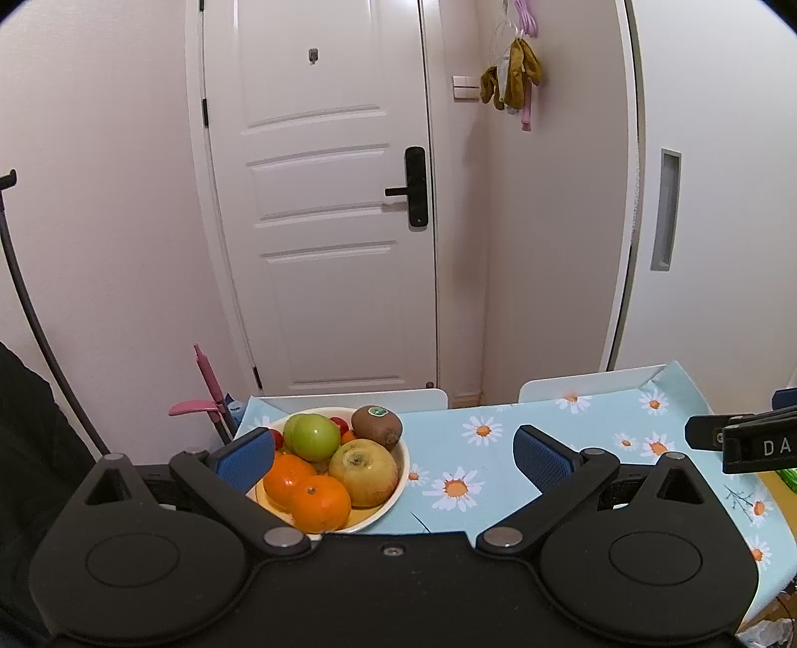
Can the hand, opened 4 inches, get around the green apple? Reply YES or NO.
YES
How far away does the cream oval ceramic bowl sit from the point where this was shot? Round it.
Roughly 14 inches.
Give the 3D distance separating the small green sticker located at column 378, row 411 and the cream oval ceramic bowl located at column 393, row 491. Round it.
4 inches
